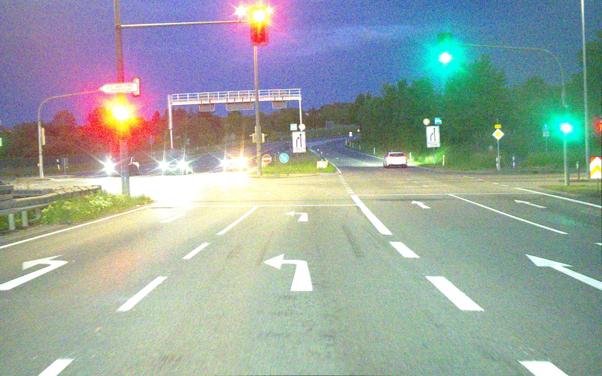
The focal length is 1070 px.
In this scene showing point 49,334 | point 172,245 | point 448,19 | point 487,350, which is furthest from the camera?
point 448,19

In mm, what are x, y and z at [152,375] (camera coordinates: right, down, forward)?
(-1051, 1365, 7713)

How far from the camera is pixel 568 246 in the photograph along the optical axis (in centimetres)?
1925

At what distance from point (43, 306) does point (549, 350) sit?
17.6ft

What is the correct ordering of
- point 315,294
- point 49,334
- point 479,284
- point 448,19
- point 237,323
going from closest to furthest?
point 49,334 < point 237,323 < point 315,294 < point 479,284 < point 448,19

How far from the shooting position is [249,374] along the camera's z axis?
7.69 m

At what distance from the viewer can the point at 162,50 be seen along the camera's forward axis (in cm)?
3815

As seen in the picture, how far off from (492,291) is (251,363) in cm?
537

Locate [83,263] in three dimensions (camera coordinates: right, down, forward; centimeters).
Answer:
(-324, 118, 1616)

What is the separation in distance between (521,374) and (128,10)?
3222 centimetres

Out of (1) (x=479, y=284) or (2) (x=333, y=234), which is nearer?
(1) (x=479, y=284)

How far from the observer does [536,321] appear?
34.2 feet

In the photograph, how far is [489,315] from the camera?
10.7 metres

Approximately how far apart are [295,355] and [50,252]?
10.5m

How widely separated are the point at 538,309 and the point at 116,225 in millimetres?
16375

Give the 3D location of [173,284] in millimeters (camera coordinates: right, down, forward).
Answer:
(-1553, 1243, 13335)

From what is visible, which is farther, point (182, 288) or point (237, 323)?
point (182, 288)

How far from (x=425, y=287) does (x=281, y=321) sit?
323cm

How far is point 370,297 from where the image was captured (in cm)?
1197

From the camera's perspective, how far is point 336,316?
10.7m

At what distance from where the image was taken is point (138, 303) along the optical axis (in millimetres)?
11569

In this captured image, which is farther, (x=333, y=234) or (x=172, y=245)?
(x=333, y=234)

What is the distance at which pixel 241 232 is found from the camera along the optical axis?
23231 mm
